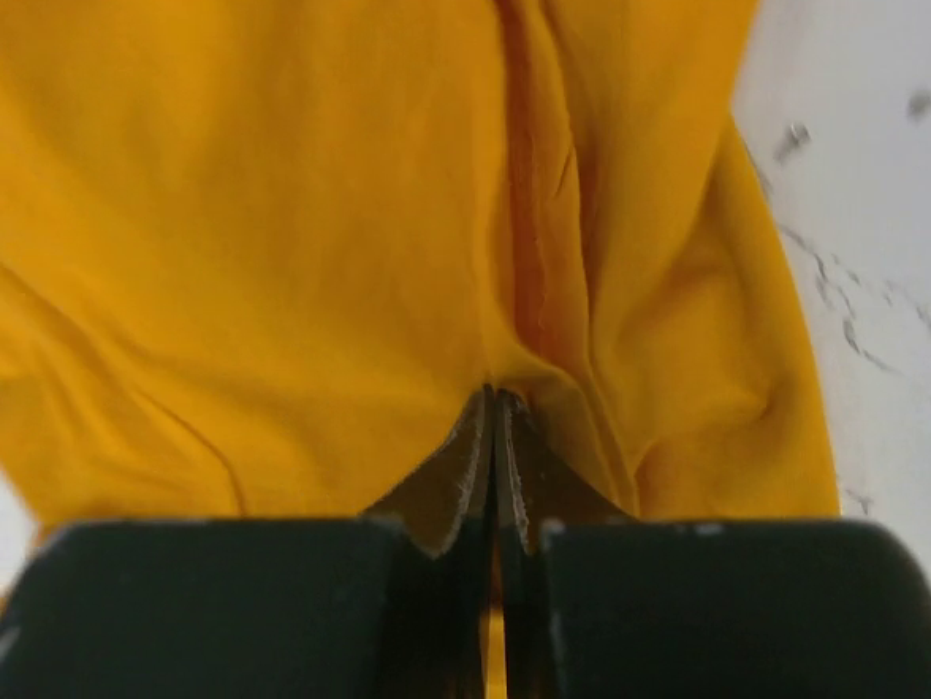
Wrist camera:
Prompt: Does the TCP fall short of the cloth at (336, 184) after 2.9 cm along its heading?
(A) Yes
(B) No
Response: A

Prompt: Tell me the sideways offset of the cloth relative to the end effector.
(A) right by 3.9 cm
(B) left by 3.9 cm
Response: B

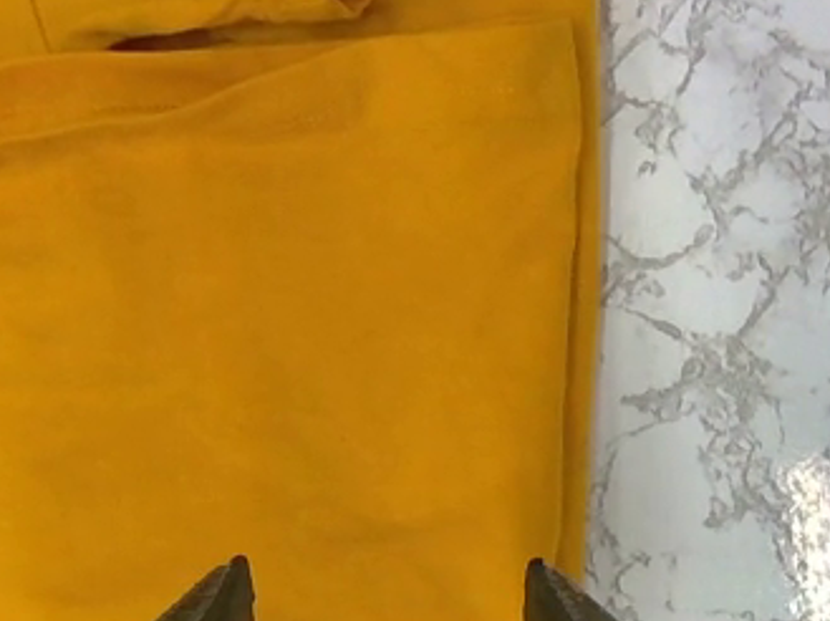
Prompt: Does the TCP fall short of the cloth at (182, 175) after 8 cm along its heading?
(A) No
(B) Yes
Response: B

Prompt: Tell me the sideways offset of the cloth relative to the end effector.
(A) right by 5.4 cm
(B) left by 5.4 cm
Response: B

